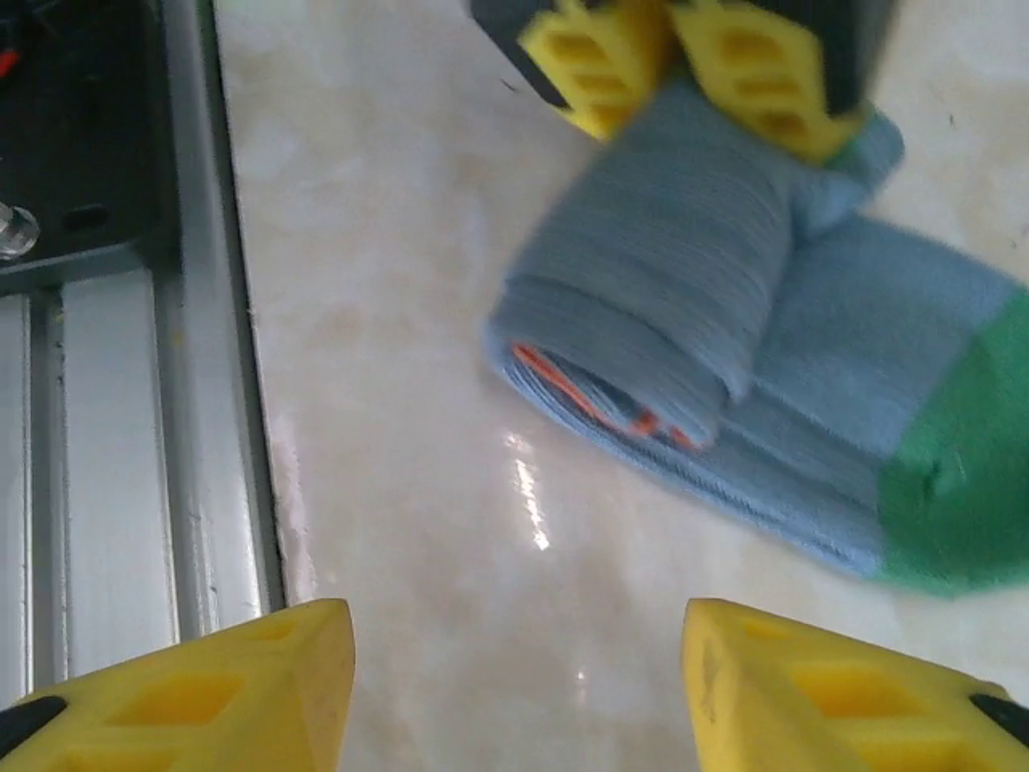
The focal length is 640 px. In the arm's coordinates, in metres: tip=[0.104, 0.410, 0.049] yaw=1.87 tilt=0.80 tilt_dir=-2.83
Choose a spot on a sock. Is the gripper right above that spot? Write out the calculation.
Sock: at (809, 365)
Where the gripper would land: (520, 629)
Error right in the picture ~ 0.064 m
Error up in the picture ~ 0.054 m
Picture right, in the arm's axes = (cos(yaw), sin(yaw)) = (cos(1.87), sin(1.87)) = (-0.295, 0.956)
Picture up, in the arm's axes = (-sin(yaw), cos(yaw)) = (-0.956, -0.295)
Move = error right * picture right + error up * picture up = 0.064 * (-0.295, 0.956) + 0.054 * (-0.956, -0.295) = (-0.071, 0.045) m
Target = tip + move = (0.104, 0.410) + (-0.071, 0.045) = (0.033, 0.455) m
Distance to move = sqrt((-0.071)**2 + 0.045**2) = 0.084 m
Lined up (within 0.02 m)? 0.084 >= 0.02, so no
